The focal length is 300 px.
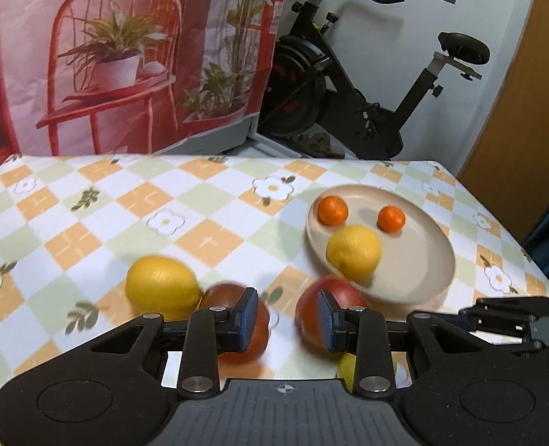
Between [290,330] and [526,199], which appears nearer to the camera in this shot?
[290,330]

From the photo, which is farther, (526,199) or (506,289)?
(526,199)

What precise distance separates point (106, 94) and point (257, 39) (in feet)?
2.142

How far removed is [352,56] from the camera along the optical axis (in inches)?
51.70

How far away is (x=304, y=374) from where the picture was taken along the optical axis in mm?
231

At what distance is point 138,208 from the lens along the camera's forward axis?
34.4 centimetres

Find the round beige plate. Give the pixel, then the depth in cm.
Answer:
(413,274), 33.2 cm

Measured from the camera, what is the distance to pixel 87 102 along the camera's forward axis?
631 millimetres

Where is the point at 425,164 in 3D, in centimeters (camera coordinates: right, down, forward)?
(33.2, -13.0, 59.9)

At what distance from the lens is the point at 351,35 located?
4.137ft

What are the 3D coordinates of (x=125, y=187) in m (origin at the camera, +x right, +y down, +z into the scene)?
(-0.201, -0.048, 0.369)

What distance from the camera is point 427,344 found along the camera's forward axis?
7.3cm

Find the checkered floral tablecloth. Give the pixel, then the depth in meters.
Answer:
[195,210], 0.358 meters

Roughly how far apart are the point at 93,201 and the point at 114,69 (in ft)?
1.726

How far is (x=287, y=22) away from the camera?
1.169 m

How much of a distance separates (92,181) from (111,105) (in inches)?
18.56

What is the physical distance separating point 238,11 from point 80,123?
0.656m

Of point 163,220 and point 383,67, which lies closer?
point 163,220

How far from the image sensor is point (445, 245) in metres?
0.353
